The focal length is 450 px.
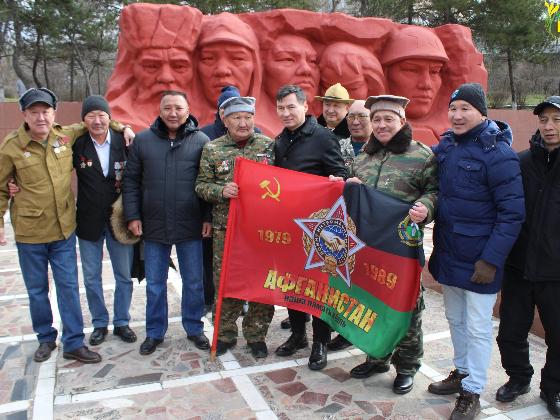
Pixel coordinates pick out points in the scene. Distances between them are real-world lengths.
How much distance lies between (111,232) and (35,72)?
19224 millimetres

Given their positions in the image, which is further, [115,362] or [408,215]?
[115,362]

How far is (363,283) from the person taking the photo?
2868 mm

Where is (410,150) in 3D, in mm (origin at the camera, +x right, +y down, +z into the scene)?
(813, -372, 2798)

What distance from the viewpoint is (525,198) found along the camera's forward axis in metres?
2.64

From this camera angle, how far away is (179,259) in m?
3.61

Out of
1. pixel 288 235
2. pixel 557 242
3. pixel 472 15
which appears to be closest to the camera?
pixel 557 242

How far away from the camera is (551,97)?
7.91ft

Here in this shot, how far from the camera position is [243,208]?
320 centimetres

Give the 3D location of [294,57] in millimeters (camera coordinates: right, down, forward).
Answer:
(324, -3409, 10058)

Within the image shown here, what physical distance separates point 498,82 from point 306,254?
108 ft

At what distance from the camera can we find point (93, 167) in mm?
3446

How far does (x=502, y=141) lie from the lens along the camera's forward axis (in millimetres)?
2529

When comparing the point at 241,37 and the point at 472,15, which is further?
the point at 472,15

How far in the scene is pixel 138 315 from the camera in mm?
4310

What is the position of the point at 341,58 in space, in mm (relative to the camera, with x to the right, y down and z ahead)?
(1420, -3476, 10295)

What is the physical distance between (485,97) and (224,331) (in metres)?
2.42

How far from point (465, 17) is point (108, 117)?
57.4ft

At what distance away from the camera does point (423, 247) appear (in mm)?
2724

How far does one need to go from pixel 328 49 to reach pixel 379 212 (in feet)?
28.3

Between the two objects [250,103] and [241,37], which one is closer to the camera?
[250,103]

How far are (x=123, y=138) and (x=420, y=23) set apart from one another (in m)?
20.3

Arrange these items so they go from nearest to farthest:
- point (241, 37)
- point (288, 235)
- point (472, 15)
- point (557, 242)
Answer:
1. point (557, 242)
2. point (288, 235)
3. point (241, 37)
4. point (472, 15)
